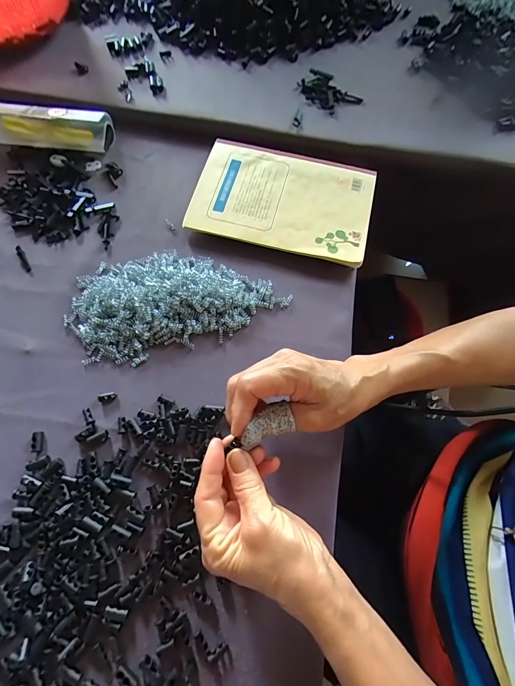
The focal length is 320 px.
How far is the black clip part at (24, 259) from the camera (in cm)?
36.5
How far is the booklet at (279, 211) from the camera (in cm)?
38.2
